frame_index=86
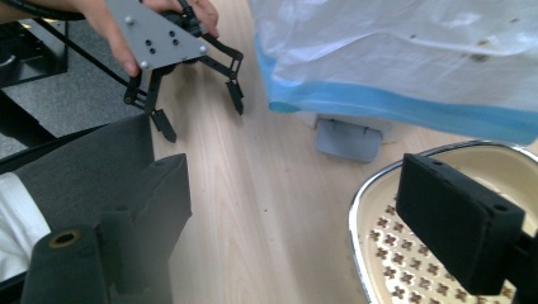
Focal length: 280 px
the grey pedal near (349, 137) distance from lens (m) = 0.298
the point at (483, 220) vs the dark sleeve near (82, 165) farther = dark sleeve near (82, 165)
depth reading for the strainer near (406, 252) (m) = 0.189
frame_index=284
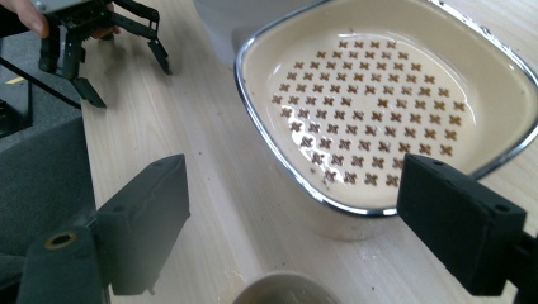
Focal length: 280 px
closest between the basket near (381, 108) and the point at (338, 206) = point at (338, 206)
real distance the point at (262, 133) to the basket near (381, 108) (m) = 0.081
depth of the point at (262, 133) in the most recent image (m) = 0.144
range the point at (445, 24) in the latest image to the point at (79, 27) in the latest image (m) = 0.346
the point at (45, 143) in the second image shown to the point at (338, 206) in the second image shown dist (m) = 0.448
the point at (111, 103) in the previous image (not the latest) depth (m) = 1.124
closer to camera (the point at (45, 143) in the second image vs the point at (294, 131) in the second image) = point at (294, 131) in the second image
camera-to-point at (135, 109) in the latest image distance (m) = 0.327
